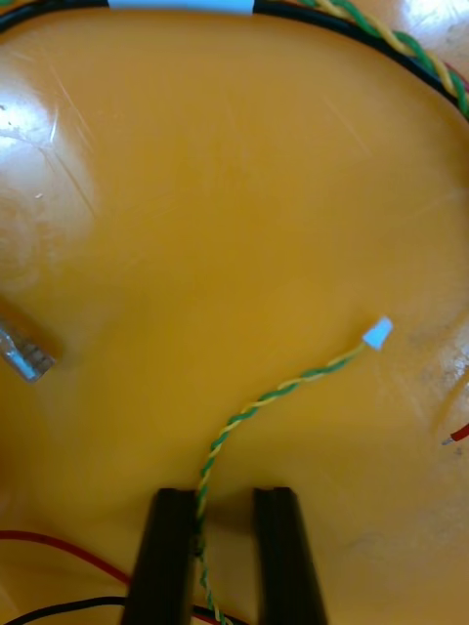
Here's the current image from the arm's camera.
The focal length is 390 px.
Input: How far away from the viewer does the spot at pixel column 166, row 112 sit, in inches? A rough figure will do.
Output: 3 in
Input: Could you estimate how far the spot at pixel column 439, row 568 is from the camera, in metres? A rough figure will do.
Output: 0.11 m
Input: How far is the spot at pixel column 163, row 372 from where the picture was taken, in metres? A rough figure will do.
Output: 0.09 m
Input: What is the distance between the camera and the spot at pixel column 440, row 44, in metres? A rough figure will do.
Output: 0.06 m
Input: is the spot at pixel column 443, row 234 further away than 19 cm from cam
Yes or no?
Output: No
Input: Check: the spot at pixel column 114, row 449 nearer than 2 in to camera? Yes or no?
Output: No
